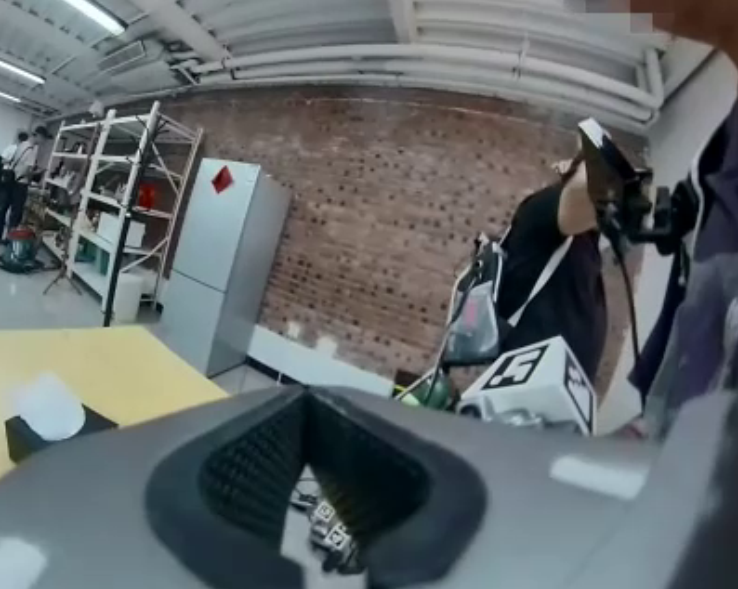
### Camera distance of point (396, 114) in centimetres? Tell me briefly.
I'd estimate 193 cm.

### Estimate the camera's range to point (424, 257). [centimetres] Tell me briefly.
I'd estimate 197 cm.

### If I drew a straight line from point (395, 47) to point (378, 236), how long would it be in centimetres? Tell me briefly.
Just about 133 cm.

